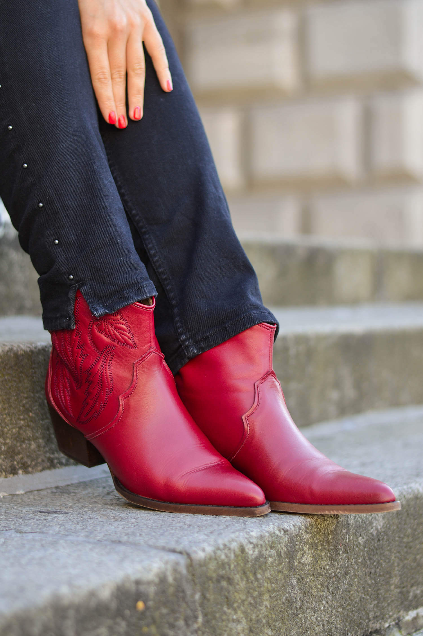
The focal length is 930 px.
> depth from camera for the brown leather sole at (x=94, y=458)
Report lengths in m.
1.017
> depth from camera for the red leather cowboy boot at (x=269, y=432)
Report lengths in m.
0.957
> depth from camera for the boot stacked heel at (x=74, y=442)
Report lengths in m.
1.026
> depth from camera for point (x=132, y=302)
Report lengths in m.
0.939
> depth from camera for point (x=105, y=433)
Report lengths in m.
0.956
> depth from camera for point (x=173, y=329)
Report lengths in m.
1.013
